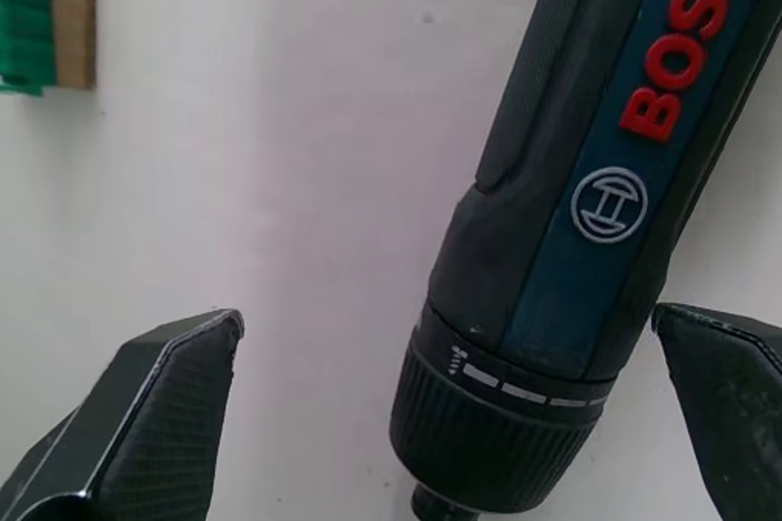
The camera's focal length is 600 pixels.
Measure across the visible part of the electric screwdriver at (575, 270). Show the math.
Physical size ≈ 3.6 cm
Endpoints: (455, 214), (652, 306)
Apparent size = √((652 - 455)² + (306 - 214)²) = 217 px
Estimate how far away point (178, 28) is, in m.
0.133
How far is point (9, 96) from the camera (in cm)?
15.1
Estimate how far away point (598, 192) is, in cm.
9.3
